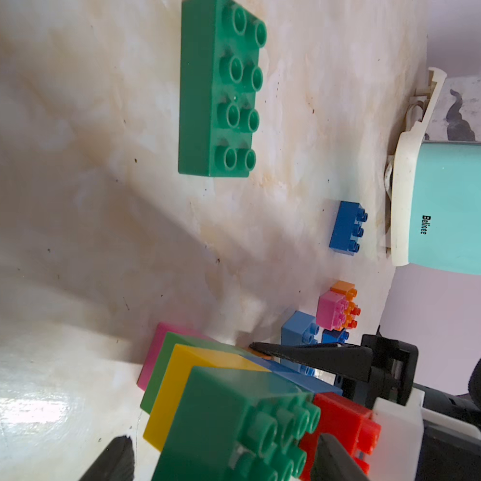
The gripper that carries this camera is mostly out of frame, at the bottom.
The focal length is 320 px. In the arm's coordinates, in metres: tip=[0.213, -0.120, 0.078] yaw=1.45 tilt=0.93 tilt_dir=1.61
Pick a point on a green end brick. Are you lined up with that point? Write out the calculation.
Green end brick: pixel (224, 35)
Spot straight below the gripper: (92, 371)
Error right in the picture ~ 0.060 m
Error up in the picture ~ 0.119 m
Picture right, in the arm's axes = (cos(yaw), sin(yaw)) = (cos(1.45), sin(1.45)) = (0.121, 0.993)
Picture up, in the arm's axes = (-sin(yaw), cos(yaw)) = (-0.993, 0.121)
Move = error right * picture right + error up * picture up = 0.060 * (0.121, 0.993) + 0.119 * (-0.993, 0.121) = (-0.111, 0.074) m
Target = tip + move = (0.213, -0.120) + (-0.111, 0.074) = (0.102, -0.046) m
Distance to move = sqrt((-0.111)**2 + 0.074**2) = 0.133 m
Lined up (within 0.02 m)? 0.133 >= 0.02, so no
